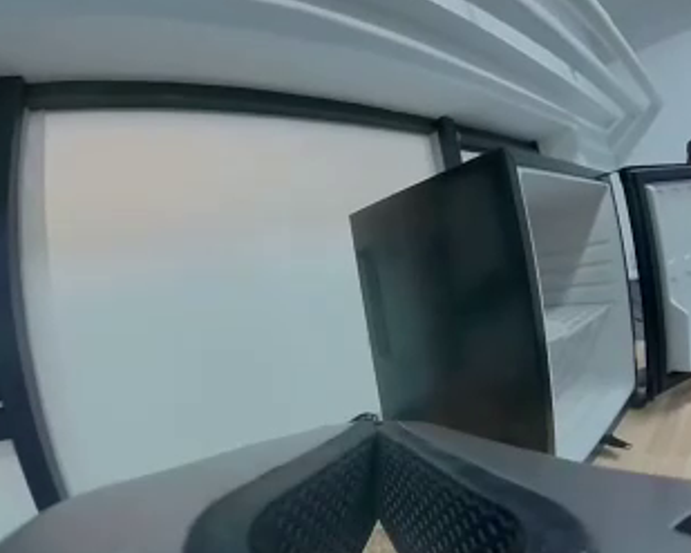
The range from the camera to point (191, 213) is 95 cm.
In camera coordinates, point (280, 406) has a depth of 102 cm.
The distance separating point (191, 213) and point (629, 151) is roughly 320 cm.
